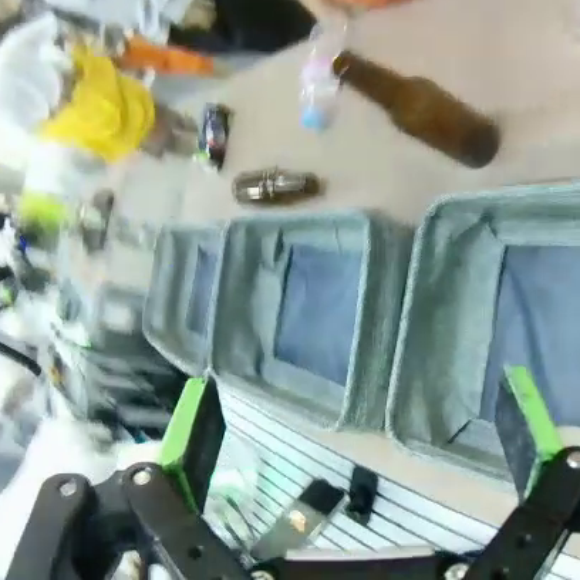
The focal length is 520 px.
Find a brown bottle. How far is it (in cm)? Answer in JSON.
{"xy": [421, 110], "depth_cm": 42.5}
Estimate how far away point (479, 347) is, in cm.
45.7
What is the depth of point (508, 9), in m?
0.516
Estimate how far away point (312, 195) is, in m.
0.732
